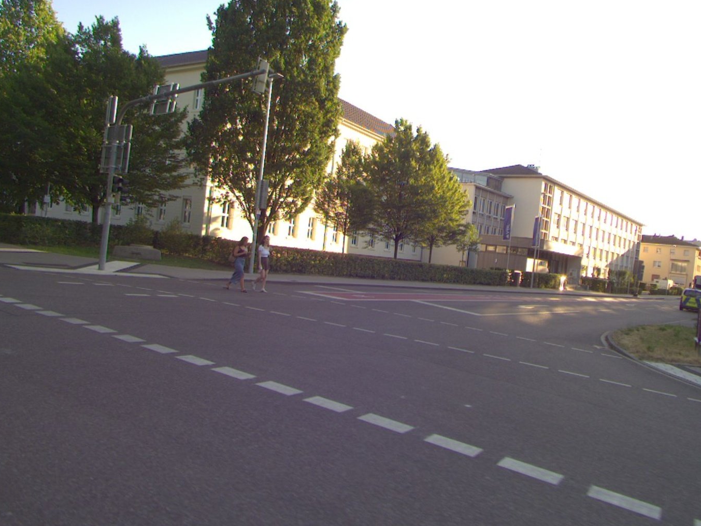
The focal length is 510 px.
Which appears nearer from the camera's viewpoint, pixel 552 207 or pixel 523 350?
pixel 523 350

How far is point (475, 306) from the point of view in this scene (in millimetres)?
20526

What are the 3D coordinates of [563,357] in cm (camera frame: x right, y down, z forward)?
(461, 197, 1063)

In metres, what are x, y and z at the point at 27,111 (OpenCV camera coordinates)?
(-14.54, -6.62, 24.81)

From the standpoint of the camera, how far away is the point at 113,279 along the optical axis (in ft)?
53.5

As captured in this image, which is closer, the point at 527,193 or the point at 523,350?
the point at 523,350

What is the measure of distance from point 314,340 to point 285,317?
2.56 meters

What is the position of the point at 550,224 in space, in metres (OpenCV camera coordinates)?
(27.56, -5.12, 67.93)

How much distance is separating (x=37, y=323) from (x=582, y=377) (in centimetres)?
860

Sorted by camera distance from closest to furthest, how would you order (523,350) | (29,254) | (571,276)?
(523,350) → (29,254) → (571,276)

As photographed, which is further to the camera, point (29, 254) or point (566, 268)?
point (566, 268)

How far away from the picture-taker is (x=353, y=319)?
1232cm

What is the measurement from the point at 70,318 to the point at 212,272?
534 inches

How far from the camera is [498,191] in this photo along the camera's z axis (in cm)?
6442

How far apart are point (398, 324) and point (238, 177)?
646 inches

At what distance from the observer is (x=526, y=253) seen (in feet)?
171

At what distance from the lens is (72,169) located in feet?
84.3

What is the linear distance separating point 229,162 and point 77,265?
405 inches

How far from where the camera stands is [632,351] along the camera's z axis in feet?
41.7

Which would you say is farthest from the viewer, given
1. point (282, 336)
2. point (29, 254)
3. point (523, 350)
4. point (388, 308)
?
point (29, 254)

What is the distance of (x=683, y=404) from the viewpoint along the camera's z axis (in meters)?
7.39

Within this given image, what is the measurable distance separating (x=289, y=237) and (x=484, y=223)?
95.6 feet

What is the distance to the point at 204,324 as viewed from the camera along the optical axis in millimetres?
9176
